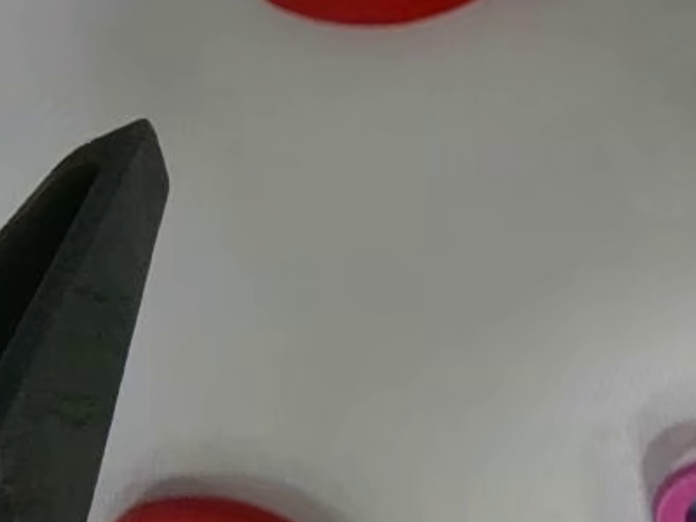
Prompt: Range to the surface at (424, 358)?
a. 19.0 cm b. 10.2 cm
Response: a

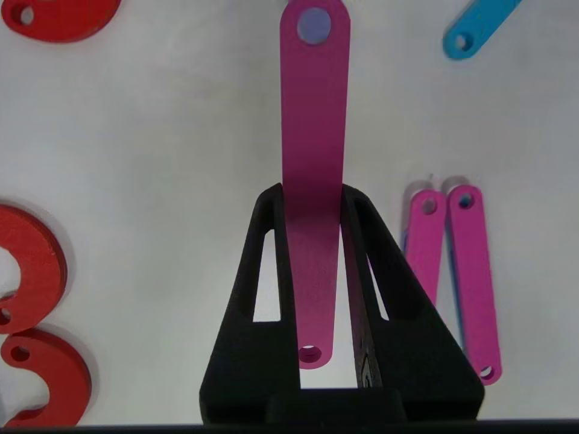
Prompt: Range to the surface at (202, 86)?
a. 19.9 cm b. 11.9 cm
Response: a

